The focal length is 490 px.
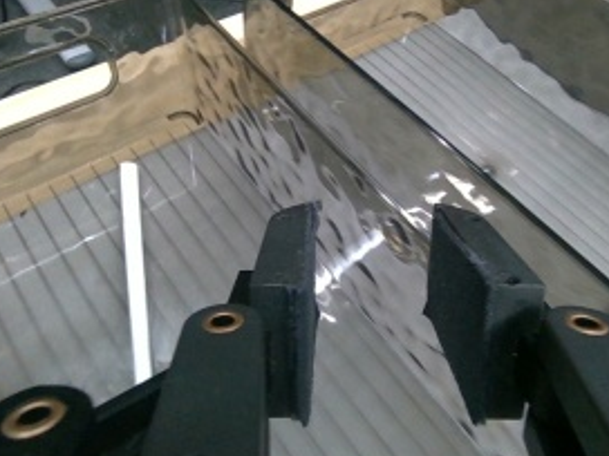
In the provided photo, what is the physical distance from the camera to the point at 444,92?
0.967 ft

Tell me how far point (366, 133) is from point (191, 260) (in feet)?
0.31

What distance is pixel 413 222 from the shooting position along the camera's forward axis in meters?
0.16

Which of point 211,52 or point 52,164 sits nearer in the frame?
point 211,52

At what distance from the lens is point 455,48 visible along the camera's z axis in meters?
0.32

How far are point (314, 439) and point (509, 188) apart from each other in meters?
0.17

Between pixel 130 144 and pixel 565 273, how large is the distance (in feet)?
0.67

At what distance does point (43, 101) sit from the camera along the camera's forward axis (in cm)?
21.0

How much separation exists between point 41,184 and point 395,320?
0.569 feet

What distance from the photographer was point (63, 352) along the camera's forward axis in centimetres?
19.6

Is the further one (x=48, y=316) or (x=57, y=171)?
(x=57, y=171)

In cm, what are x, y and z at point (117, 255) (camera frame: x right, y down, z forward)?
(-8.2, 1.2, 21.8)

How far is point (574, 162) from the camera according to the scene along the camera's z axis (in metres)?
0.27

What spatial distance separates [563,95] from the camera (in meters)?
0.29

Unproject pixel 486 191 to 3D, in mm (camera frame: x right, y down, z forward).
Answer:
(63, -13, 164)

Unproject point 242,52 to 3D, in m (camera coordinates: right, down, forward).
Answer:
(-0.023, -0.068, 0.186)

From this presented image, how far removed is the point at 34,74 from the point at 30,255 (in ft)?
0.25

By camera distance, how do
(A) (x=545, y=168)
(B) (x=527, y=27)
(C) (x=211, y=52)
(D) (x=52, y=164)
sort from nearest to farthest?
(C) (x=211, y=52), (D) (x=52, y=164), (A) (x=545, y=168), (B) (x=527, y=27)

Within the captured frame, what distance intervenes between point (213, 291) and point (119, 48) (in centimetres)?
11.3

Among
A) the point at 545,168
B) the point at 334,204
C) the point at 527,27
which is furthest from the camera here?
the point at 527,27

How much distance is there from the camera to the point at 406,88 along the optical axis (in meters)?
0.29

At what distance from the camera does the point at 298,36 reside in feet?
0.68

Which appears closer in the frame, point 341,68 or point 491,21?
point 341,68
